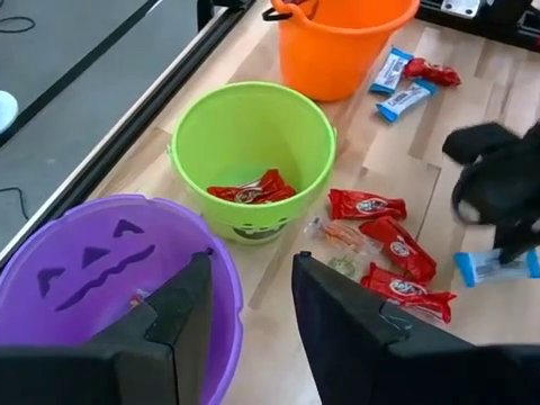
If someone looks at a mirrored copy of this photo, which side, right or left, should they search for the purple bucket @ (138,231)?
Right.
Suppose the image is cut in two down the middle and only the left piece is saved. Is the red wrapper @ (383,230) in the saved piece?
No.
Would you be wrong to say the red wrapper @ (383,230) is in neither the centre nor the right of the picture?
Yes.
